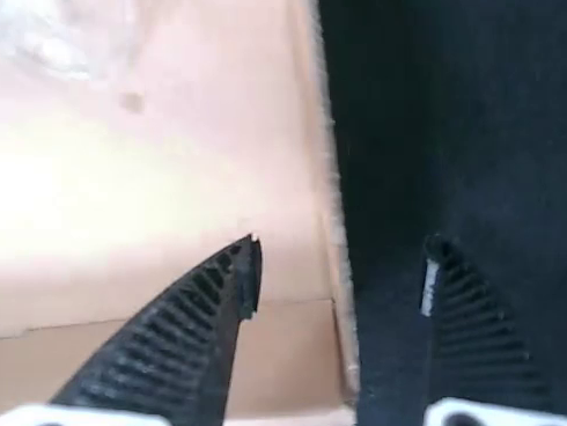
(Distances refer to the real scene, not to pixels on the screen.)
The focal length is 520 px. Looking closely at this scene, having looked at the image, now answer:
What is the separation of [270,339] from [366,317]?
0.03 m

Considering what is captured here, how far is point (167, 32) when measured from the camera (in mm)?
153

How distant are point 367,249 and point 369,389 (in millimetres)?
52

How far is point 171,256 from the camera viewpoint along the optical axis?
175 millimetres

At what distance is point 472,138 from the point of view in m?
0.15

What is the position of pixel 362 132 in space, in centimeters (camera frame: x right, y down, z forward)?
(2.3, -2.4, 15.4)

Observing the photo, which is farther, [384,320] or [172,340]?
[384,320]

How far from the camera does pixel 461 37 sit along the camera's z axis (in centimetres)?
14.4

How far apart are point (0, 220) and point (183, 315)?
0.336 ft

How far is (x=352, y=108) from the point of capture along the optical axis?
152mm

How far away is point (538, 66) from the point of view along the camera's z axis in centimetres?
14.5

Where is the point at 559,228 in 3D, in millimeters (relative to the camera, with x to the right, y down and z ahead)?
(84, 5, 159)

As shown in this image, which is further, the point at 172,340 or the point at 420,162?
the point at 420,162

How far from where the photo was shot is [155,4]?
0.15 metres

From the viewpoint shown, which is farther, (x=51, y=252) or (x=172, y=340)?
(x=51, y=252)

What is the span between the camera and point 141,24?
153mm

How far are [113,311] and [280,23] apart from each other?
0.11m

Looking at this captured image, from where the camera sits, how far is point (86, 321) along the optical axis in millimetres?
184

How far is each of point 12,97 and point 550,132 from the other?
0.530 ft

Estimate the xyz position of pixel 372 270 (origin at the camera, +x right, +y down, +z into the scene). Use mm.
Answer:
(28, 18, 168)

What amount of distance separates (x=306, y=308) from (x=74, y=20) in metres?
0.11
